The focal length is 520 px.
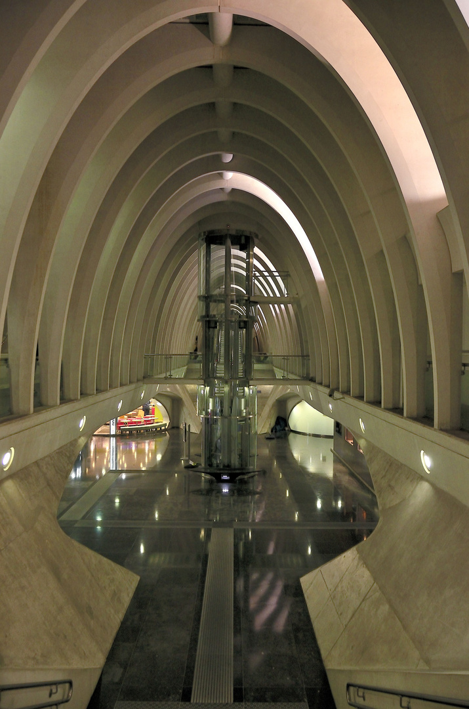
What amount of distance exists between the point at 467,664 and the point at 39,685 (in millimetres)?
4718

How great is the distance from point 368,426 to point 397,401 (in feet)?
4.61

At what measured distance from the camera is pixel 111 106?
9.23m

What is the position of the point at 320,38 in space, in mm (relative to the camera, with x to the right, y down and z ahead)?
(1331, -4891, 8047)

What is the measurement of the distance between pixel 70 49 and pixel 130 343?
12.1m

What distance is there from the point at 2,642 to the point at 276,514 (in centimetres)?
1078

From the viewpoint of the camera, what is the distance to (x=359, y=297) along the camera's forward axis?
1260 centimetres

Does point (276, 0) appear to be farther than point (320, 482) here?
No

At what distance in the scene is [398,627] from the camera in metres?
7.05

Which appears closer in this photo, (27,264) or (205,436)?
(27,264)

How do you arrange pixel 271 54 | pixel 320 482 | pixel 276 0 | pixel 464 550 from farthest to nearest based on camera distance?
pixel 320 482 → pixel 271 54 → pixel 276 0 → pixel 464 550

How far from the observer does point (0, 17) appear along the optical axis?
5770 mm

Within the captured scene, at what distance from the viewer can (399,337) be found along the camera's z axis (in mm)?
11523

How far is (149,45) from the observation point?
391 inches

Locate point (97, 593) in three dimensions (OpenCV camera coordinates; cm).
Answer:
(-246, 428, 931)

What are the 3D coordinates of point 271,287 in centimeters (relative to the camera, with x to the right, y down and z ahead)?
(216, -396, 3062)

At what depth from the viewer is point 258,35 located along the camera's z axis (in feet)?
34.6

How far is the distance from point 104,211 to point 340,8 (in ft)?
22.2

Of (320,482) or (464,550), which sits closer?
(464,550)

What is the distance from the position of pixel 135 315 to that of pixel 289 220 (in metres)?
6.63

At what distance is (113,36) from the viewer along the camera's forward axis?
750 cm

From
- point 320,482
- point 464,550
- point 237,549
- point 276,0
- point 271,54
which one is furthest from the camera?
point 320,482

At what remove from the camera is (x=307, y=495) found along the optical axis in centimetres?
1816
